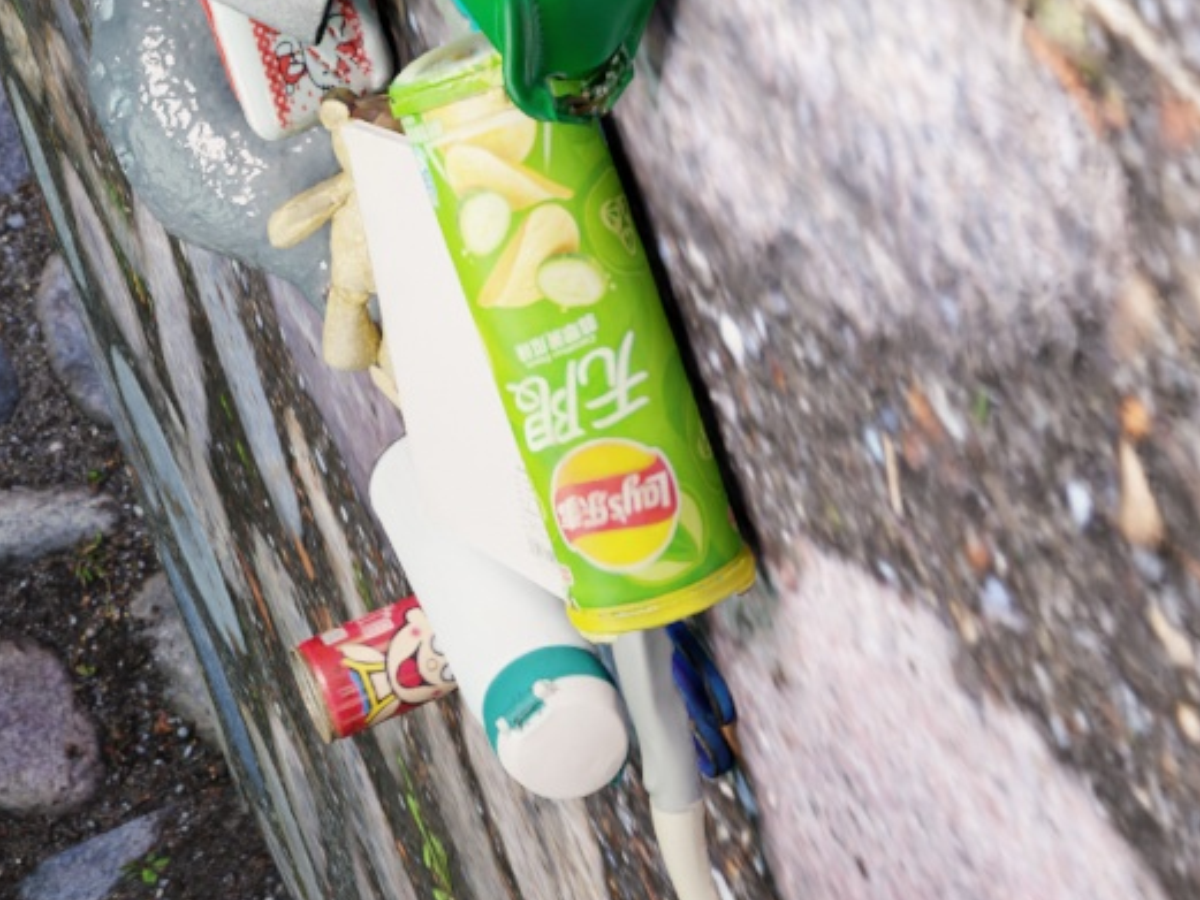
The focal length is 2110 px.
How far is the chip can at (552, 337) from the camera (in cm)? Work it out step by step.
Edges: (467, 36), (676, 622)
Real size across the line of sight ≈ 22.5 cm
Size in the image = √((676 - 467)² + (622 - 36)²) = 622 px
Depth = focal length · real size / size in the image = 2110 · 22.5 / 622 = 76.3 cm
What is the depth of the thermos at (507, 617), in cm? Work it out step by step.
Edges: (393, 444), (597, 791)
Real size across the line of sight ≈ 19.1 cm
Size in the image = √((597 - 393)² + (791 - 444)²) = 403 px
Depth = focal length · real size / size in the image = 2110 · 19.1 / 403 = 100.0 cm
